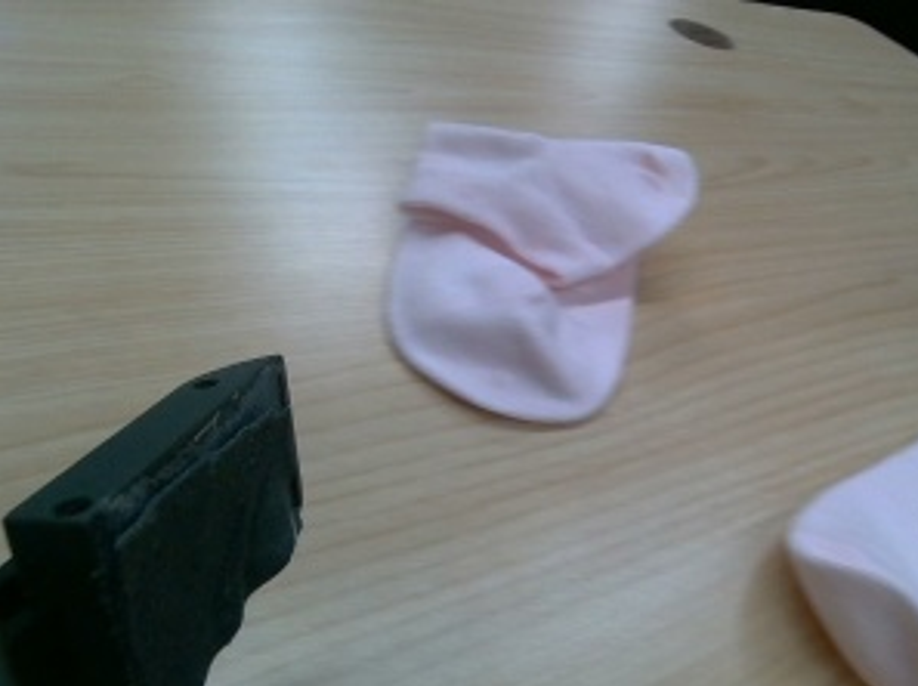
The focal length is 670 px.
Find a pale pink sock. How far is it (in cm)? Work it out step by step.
Position in the image: (536, 211)
Edges: (401, 254), (630, 288)
Apparent size = sqrt((630 - 401)**2 + (288 - 254)**2) = 232 px
Physical size ~ 7.6 cm
Distance from the camera = focal length * physical size / apparent size = 670 * 7.6 / 232 = 21.9 cm
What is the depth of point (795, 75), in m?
0.46
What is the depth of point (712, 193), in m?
0.30
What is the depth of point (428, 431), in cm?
16.7
